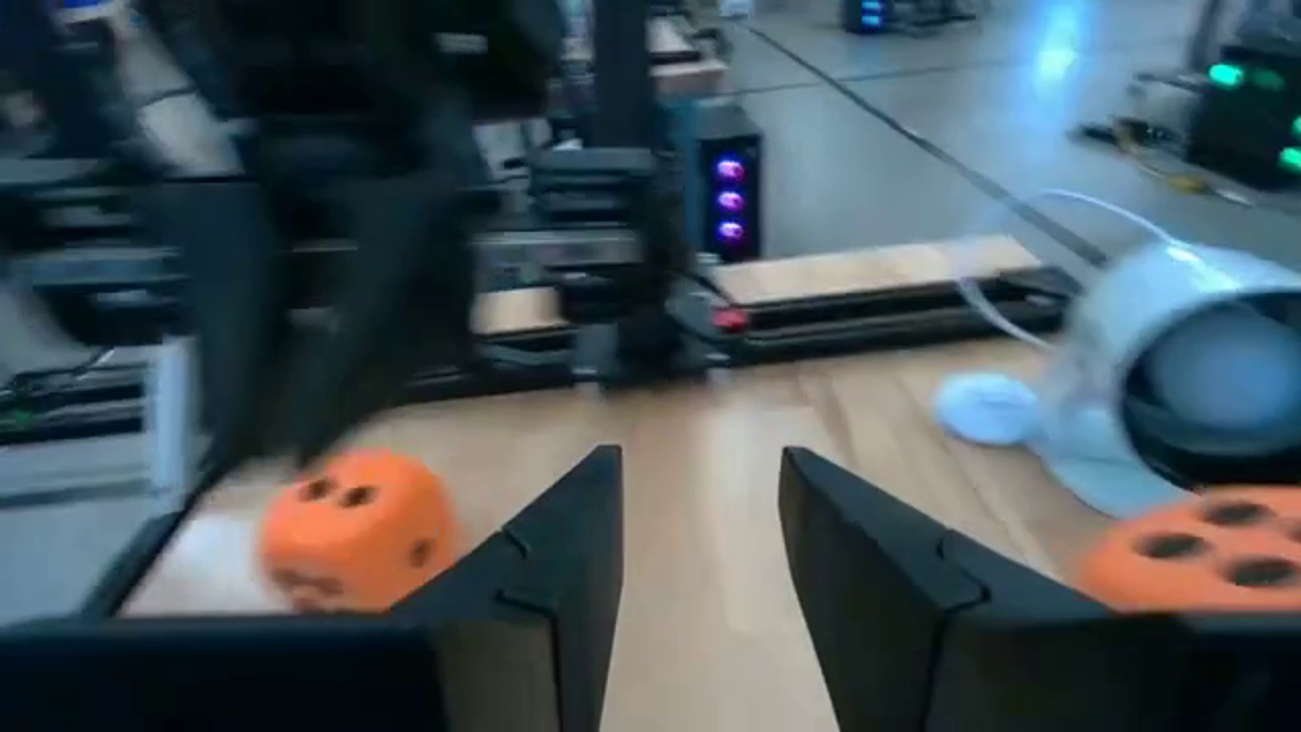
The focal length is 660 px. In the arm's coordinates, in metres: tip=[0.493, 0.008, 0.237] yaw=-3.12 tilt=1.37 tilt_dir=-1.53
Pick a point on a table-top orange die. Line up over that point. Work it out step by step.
Table-top orange die: pixel (358, 533)
Spot straight below the gripper: below the image
Error right in the image ≈ -0.179 m
Error up in the image ≈ 0.159 m
Image right, in the arm's axes = (cos(yaw), sin(yaw)) = (cos(-3.12), sin(-3.12)) = (-1.000, -0.022)
Image up, in the arm's axes = (-sin(yaw), cos(yaw)) = (0.022, -1.000)
Move = error right × image right + error up × image up = -0.179 × (-1.000, -0.022) + 0.159 × (0.022, -1.000) = (0.182, -0.155) m
Goal = tip + move = (0.493, 0.008) + (0.182, -0.155) = (0.675, -0.147) m
Length of the move = √(0.182² + (-0.155)²) = 0.239 m
Already lined up (within 0.02 m)? 0.239 ≥ 0.02, so no
